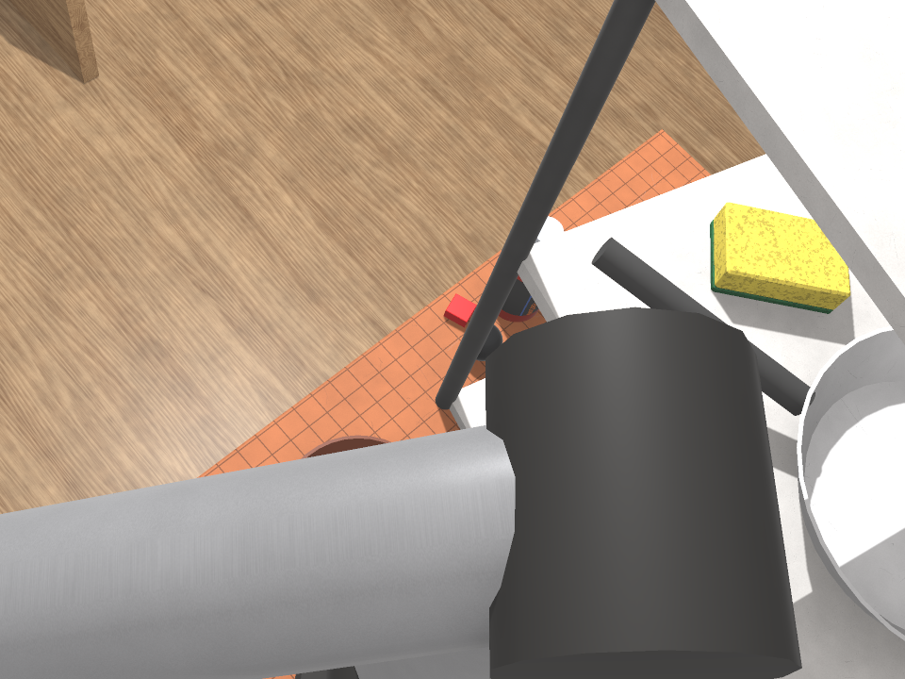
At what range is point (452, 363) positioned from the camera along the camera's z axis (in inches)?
35.08

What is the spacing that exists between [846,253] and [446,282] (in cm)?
158.7

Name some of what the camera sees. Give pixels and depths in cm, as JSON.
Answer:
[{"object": "sponge", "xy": [776, 259], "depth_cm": 71.9}]

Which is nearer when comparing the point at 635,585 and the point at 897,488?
the point at 635,585

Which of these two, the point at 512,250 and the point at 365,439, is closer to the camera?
the point at 512,250

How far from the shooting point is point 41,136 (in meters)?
1.981

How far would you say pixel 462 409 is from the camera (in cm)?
95.8

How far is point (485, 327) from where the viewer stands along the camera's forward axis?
2.655 feet

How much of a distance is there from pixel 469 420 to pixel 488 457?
62.3 centimetres

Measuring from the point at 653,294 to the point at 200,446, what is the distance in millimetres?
1285

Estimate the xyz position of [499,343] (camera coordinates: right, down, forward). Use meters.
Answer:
(0.046, 0.004, 0.978)

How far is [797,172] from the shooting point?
442 mm

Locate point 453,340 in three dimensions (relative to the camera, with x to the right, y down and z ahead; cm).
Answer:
(0.1, 0.1, 100.6)

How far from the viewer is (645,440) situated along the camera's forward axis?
30.6 cm

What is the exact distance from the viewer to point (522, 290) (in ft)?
3.181

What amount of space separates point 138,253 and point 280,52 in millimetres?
583

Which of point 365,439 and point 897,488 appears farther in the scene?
point 365,439

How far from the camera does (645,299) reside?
2.135 ft
